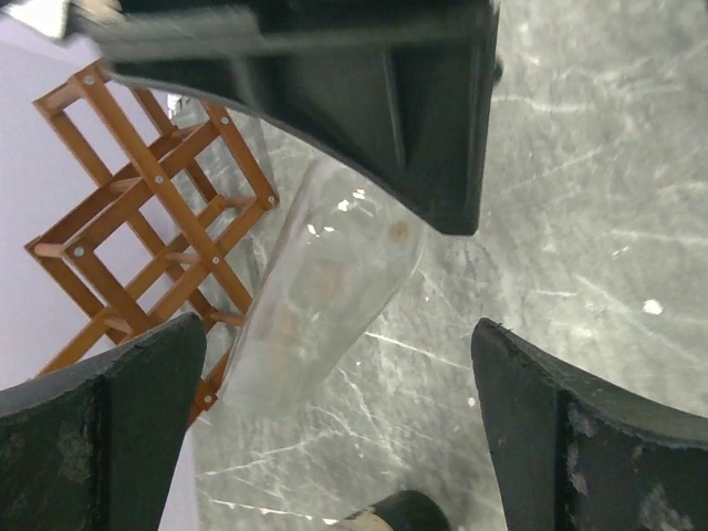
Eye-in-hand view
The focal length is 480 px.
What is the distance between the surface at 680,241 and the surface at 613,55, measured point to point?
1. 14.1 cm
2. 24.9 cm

1

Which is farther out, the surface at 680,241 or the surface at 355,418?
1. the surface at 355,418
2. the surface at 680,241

1

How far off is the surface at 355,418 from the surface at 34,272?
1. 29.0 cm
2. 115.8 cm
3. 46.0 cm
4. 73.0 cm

3

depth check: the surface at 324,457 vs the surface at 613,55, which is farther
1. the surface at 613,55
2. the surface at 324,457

2

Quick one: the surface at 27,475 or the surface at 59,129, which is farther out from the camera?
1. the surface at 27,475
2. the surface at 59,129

2

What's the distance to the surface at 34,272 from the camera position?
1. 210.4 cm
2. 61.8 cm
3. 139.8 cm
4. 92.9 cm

2

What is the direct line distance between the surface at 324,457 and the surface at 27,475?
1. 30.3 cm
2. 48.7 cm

2

